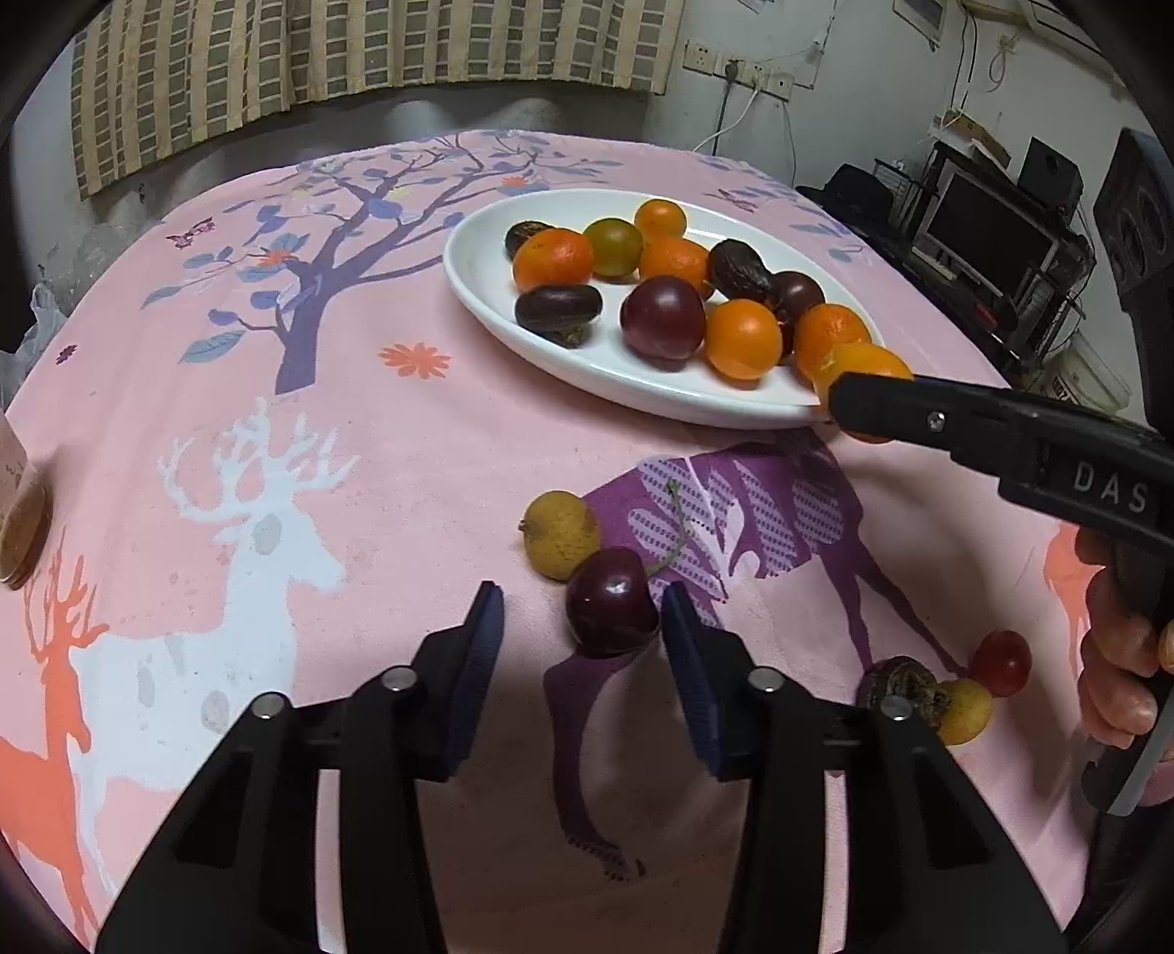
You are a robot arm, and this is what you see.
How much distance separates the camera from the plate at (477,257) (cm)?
22.3 cm
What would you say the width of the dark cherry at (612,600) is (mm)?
23 mm
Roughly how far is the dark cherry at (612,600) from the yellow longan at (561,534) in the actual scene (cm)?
2.7 cm
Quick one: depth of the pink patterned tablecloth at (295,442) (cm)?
15.7 cm
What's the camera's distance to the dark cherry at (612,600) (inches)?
4.4 in
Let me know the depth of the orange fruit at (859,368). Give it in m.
0.124 m
